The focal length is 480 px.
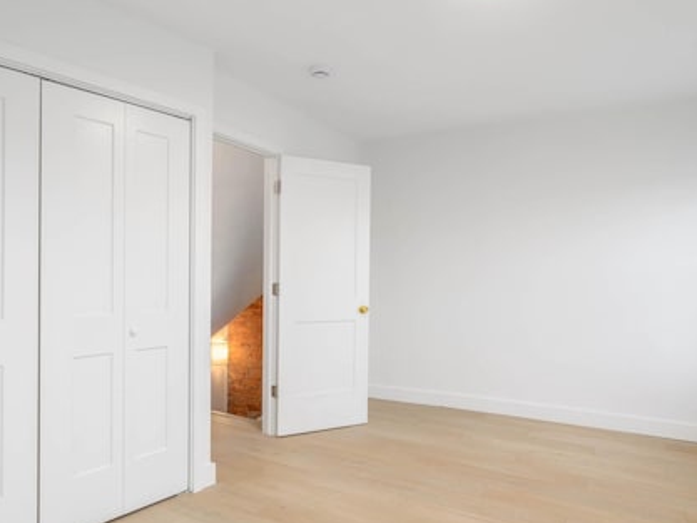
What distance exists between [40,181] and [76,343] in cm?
73

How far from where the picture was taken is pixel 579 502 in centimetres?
262

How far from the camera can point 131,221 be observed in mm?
2316

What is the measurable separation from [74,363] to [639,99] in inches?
163

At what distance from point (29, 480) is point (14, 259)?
0.94 metres

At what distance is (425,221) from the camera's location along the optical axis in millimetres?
4757

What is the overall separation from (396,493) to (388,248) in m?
2.70

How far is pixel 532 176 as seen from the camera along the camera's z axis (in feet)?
14.2

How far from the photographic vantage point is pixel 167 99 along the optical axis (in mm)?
2479

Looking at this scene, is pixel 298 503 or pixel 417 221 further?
pixel 417 221

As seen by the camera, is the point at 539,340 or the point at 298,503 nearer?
the point at 298,503

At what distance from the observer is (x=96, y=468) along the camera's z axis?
7.00ft

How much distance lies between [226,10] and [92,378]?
190 centimetres

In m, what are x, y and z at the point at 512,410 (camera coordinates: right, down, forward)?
(1.42, 1.32, 4.28)

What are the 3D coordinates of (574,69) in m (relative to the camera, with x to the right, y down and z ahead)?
(1.41, -1.21, 3.24)

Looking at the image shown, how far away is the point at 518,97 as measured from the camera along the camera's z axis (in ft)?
12.3

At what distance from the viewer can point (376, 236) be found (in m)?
4.98

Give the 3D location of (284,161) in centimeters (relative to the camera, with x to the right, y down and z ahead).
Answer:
(-49, -74, 362)

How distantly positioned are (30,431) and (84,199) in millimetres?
1043

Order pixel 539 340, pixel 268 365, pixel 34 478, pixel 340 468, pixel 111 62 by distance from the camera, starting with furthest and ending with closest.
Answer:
pixel 539 340, pixel 268 365, pixel 340 468, pixel 111 62, pixel 34 478

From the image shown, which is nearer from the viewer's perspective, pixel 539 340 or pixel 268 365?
pixel 268 365

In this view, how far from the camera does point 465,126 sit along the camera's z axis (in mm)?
4514

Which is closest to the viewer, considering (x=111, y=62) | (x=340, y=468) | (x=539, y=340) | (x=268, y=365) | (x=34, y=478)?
(x=34, y=478)
